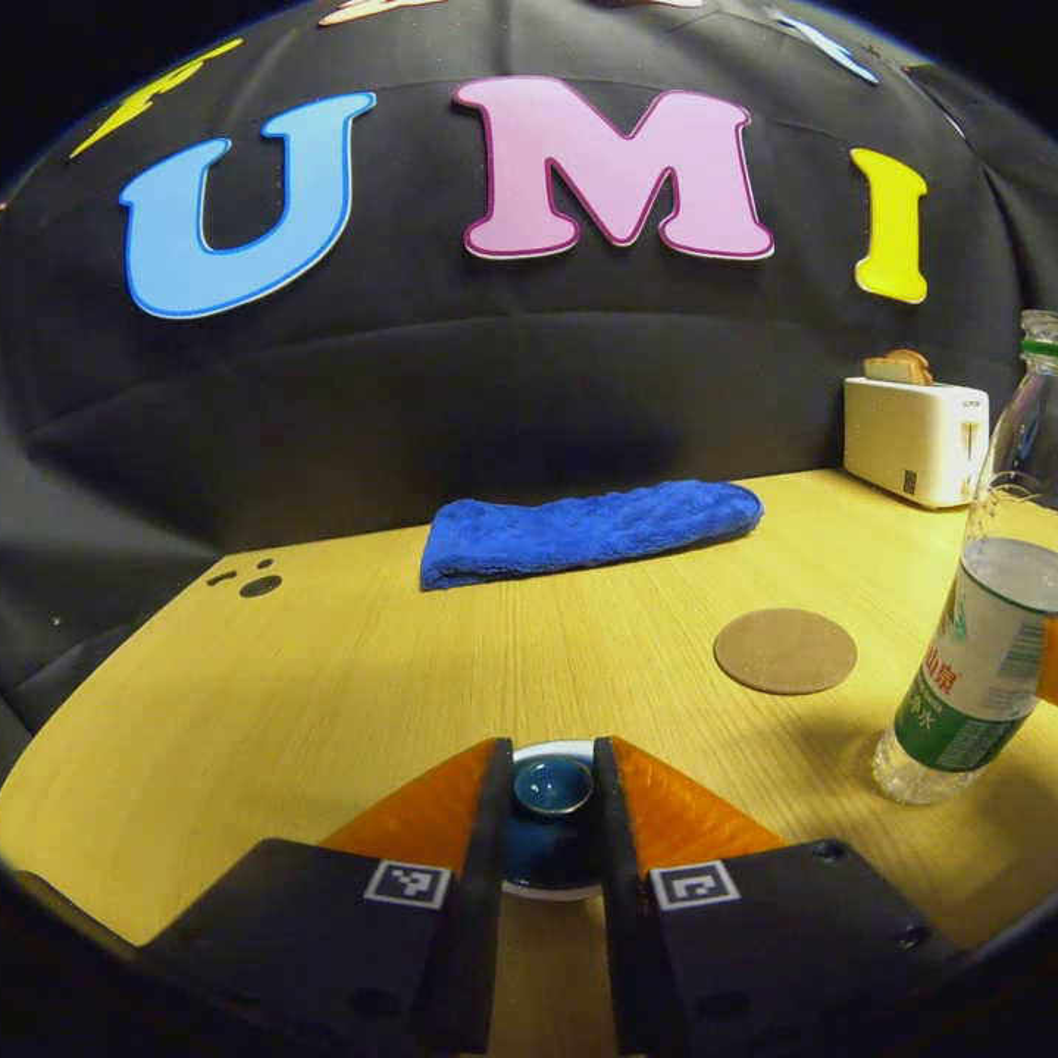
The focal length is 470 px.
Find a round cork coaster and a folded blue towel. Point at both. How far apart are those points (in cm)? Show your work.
Round cork coaster: pixel (785, 651), depth ≈ 25.7 cm
Folded blue towel: pixel (587, 529), depth ≈ 48.0 cm
Offset in the image plane ≈ 13.9 cm
Depth offset = 48.0 − 25.7 = 22.3 cm
Distance = √(offset in the image plane² + depth offset²) = √(13.9² + 22.3²) = 26.3 cm
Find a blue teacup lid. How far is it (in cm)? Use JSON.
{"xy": [551, 801], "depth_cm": 10.8}
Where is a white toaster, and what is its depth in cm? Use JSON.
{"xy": [910, 434], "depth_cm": 40.5}
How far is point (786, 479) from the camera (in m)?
0.575
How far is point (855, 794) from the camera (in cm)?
14.4
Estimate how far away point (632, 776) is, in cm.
10.9
